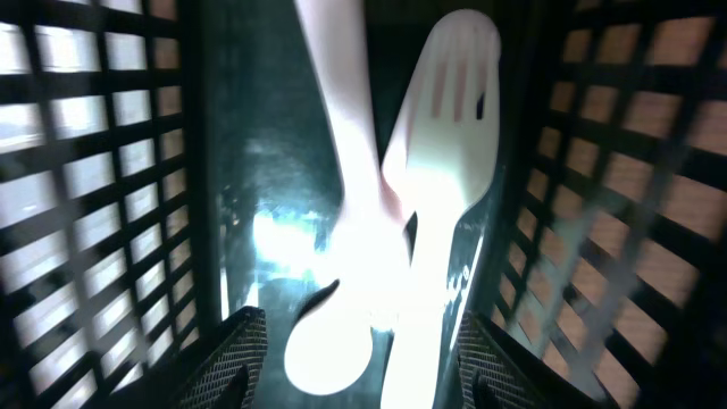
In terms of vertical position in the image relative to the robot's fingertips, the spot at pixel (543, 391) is further down.
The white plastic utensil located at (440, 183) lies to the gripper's right.
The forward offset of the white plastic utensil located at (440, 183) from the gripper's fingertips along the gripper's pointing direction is 3.3 centimeters.
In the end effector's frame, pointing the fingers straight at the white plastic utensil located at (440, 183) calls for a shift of 2.4 centimeters to the right and 3.0 centimeters up.
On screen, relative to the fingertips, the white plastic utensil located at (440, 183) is higher.
